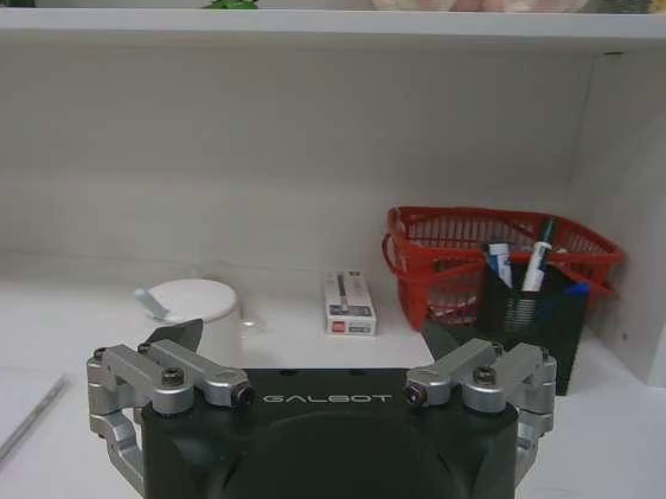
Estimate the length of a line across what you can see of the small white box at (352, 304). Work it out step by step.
Physical size ≈ 5.7 cm
Edges: (325, 304), (371, 304)
Size in pixels = 371 - 325 = 46 px
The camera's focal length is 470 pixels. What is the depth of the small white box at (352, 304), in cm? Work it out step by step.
Distance from the camera = focal length × physical size / size in pixels = 470 × 5.7 / 46 = 58.2 cm
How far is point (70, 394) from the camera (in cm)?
43.9
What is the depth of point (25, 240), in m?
0.771
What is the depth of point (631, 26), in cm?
38.0
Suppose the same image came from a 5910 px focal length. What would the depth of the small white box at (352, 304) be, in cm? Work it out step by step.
Distance from the camera = focal length × physical size / size in pixels = 5910 × 5.7 / 46 = 732.3 cm
